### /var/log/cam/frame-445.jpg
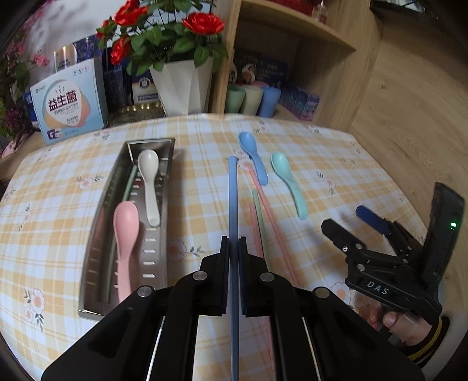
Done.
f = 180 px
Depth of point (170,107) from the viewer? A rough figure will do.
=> ~0.42 metres.
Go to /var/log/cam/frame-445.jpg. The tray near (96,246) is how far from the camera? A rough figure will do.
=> ~0.16 metres.
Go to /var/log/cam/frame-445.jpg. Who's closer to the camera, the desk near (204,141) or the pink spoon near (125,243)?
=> The pink spoon.
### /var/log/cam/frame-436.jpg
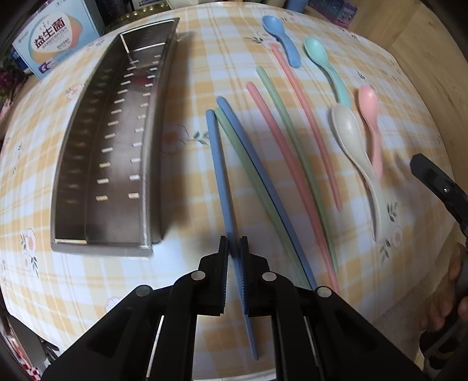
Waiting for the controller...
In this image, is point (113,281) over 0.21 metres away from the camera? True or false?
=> False.
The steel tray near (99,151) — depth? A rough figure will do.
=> ~0.14 metres.
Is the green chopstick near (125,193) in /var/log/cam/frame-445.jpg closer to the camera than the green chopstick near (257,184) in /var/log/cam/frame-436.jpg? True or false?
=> False.
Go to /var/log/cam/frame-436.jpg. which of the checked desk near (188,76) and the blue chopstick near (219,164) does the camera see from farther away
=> The checked desk.
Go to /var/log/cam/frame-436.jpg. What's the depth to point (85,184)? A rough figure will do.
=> ~0.13 metres.
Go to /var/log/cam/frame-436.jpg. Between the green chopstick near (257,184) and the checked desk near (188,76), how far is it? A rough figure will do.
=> ~0.14 metres.
